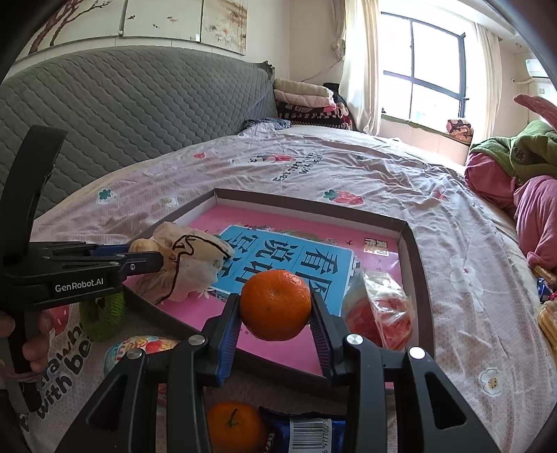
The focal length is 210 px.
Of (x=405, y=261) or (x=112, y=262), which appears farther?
(x=405, y=261)

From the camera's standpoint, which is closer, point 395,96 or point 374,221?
point 374,221

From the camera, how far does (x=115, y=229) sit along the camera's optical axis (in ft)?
0.932

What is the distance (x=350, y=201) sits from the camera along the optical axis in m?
0.365

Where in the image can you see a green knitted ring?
[103,314]

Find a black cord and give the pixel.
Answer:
(177, 268)

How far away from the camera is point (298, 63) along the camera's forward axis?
196.2cm

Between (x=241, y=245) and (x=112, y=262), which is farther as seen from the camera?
(x=241, y=245)

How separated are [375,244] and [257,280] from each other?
19.8 centimetres

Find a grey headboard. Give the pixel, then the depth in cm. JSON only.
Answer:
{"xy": [122, 105], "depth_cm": 50.8}

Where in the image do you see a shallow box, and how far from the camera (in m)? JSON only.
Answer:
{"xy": [410, 242], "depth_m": 0.218}

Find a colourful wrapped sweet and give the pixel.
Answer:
(130,345)

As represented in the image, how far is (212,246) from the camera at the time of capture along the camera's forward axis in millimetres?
188

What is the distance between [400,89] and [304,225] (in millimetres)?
3434

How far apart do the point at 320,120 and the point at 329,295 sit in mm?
1815

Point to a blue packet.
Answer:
[306,432]

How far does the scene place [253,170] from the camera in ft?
1.555

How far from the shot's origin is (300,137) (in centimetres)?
83.6

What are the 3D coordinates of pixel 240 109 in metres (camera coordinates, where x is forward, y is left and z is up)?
(1.158, 0.231, 0.853)

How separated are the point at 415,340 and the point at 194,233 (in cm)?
21.1

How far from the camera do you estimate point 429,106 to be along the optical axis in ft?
6.808

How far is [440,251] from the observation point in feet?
0.793

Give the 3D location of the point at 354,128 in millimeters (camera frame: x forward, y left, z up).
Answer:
(2052, -882, 1310)
